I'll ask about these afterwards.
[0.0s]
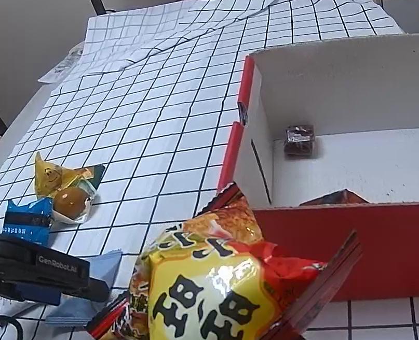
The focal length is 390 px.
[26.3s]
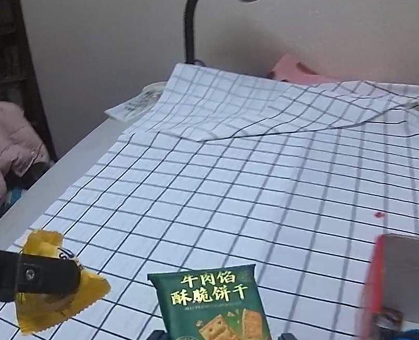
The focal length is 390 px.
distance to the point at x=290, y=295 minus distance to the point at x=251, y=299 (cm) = 25.3
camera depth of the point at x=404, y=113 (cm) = 74.6
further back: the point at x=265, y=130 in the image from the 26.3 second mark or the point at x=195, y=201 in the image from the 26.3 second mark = point at x=265, y=130 in the image from the 26.3 second mark
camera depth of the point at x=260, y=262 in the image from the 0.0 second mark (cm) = 11.2
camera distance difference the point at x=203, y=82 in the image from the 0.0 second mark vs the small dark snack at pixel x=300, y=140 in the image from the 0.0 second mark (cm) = 21.6
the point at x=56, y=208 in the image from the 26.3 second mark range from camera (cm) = 57.8
